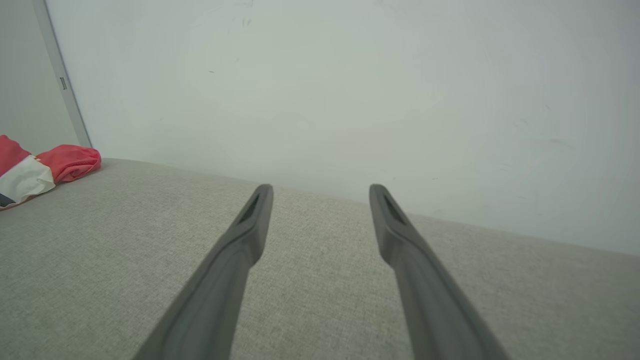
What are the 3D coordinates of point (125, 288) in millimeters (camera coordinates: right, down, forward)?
(-145, 84, 177)

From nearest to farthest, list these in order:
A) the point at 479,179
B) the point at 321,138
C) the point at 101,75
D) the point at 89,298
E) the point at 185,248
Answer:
the point at 89,298
the point at 185,248
the point at 479,179
the point at 321,138
the point at 101,75

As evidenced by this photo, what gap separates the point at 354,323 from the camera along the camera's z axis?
0.509ft

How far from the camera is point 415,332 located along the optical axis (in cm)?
6.3

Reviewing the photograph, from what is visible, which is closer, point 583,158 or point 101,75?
point 583,158

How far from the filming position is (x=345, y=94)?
0.46m

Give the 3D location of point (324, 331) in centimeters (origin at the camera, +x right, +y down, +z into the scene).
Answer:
(0.4, 9.6, 15.0)

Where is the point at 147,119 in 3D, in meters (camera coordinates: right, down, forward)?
(-0.492, -0.166, 0.691)

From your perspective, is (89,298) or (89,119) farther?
(89,119)

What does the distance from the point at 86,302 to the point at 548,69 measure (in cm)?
58.2

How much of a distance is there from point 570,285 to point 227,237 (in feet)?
0.88

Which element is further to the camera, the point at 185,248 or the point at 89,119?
the point at 89,119

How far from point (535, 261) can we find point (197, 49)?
0.68 metres

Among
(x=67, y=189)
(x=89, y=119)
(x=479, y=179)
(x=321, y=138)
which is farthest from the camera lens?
(x=89, y=119)

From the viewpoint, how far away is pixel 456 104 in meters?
0.40

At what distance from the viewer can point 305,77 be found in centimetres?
47.5

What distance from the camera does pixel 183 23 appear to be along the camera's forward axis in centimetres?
53.4

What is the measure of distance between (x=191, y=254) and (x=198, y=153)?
0.51 m

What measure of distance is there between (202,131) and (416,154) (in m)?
0.52

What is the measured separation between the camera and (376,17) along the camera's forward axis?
395mm

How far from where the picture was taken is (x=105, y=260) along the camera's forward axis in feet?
0.67

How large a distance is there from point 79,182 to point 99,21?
0.55 meters

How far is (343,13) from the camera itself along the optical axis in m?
0.41
